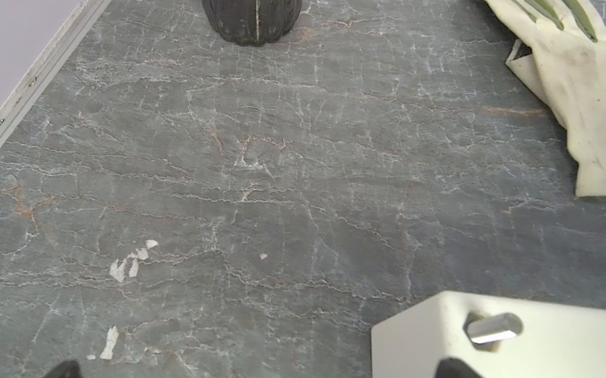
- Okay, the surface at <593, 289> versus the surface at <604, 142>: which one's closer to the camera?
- The nearer to the camera, of the surface at <593, 289> and the surface at <604, 142>, is the surface at <593, 289>.
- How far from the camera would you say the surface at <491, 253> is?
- Looking through the camera, the surface at <491, 253> is about 11.7in away.
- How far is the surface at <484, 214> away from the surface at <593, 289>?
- From the surface at <484, 214> to the surface at <593, 289> it is 3.3in.
